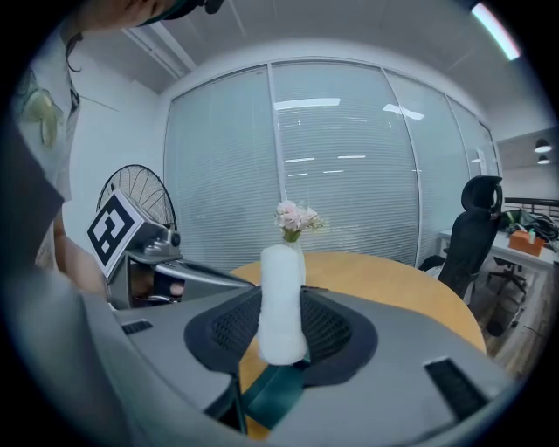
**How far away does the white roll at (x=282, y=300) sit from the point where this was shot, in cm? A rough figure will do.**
10 cm or so.

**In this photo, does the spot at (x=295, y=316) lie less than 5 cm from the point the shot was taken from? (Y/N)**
N

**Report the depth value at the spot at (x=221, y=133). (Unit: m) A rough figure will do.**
The camera is 0.88 m from the spot at (x=221, y=133).

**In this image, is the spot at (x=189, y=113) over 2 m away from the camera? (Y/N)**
N

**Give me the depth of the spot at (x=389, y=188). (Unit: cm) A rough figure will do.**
About 79 cm.

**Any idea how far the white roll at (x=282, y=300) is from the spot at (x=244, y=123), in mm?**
They're about 1134 mm apart.

